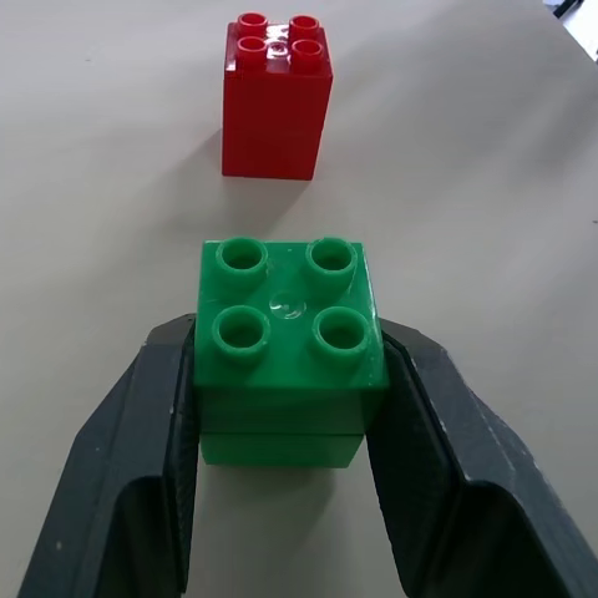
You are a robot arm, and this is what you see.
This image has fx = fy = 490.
For a two-finger grasp, how wide is the red cube at [278, 69], in centimeters?
3.2
Next: overall length of the red cube at [278, 69]. Measure in centimeters.
4.9
